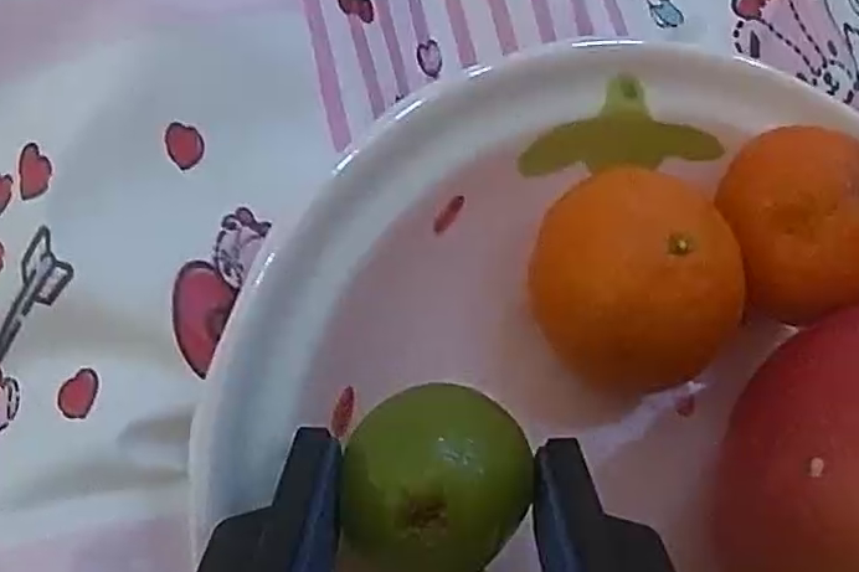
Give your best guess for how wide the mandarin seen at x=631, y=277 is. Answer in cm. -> 4.1 cm
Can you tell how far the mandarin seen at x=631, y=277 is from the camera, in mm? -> 133 mm
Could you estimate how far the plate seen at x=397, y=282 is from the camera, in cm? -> 14.7 cm
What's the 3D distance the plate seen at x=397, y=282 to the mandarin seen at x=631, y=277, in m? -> 0.044 m
